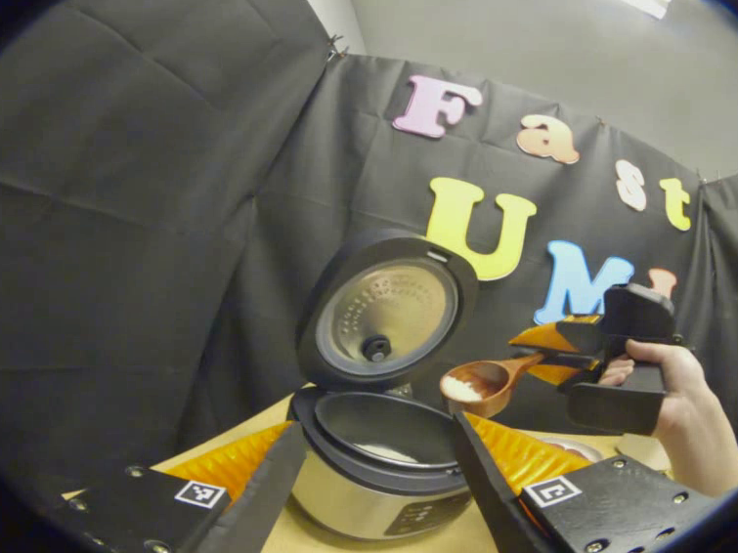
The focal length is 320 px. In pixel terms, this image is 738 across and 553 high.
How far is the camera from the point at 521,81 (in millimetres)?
1893

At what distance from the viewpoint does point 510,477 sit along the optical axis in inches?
3.17

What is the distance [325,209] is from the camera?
3.066 ft

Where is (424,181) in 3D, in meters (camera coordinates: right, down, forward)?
(0.182, -0.355, 0.968)

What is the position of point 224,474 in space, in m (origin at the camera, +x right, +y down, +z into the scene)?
(-0.055, 0.085, 0.086)

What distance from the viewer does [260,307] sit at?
894 mm

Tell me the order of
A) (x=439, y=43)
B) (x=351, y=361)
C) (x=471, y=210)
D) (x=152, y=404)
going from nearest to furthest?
(x=351, y=361) → (x=152, y=404) → (x=471, y=210) → (x=439, y=43)

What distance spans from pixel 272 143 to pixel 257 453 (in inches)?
40.87

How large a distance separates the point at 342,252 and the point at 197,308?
1.946 feet

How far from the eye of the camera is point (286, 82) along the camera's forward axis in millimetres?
885

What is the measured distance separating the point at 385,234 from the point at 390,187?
2.185 ft

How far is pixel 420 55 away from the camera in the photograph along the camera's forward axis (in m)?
2.131

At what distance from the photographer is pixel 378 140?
0.998m

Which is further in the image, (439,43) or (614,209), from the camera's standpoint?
(439,43)

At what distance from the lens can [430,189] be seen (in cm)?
96.3

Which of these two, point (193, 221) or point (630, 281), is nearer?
point (193, 221)

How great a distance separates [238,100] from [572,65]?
242.9cm

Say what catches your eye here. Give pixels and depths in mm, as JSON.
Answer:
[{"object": "open rice cooker", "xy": [377, 440], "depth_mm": 419}]
